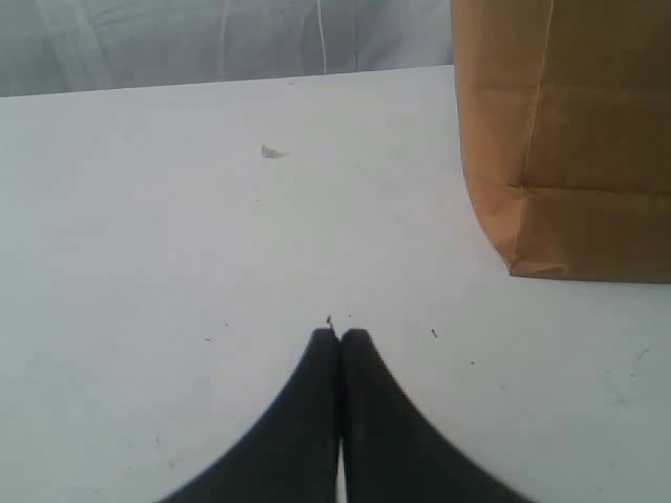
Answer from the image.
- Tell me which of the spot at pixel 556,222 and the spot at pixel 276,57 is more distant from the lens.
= spot at pixel 276,57
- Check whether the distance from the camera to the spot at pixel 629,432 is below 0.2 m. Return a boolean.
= False
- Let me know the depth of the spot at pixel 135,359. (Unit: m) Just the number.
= 0.331
